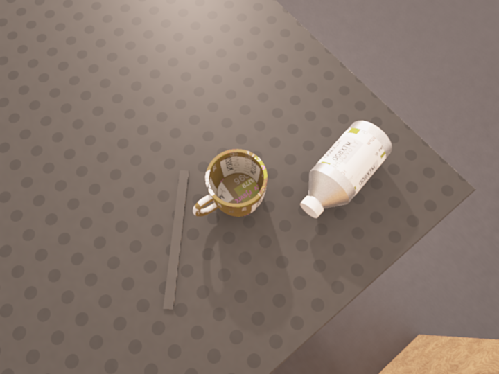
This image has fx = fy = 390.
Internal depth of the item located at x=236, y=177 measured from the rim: 3 inches
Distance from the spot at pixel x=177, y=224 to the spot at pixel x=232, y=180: 4 inches
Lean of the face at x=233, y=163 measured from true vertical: 4°
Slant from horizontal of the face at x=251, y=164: 87°
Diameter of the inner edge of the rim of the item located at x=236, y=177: 3 inches
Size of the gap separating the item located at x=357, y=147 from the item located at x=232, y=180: 2 inches
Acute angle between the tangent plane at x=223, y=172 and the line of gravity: 7°
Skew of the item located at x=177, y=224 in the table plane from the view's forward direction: 5°
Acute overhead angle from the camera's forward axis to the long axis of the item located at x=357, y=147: 43°
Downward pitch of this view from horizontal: 71°
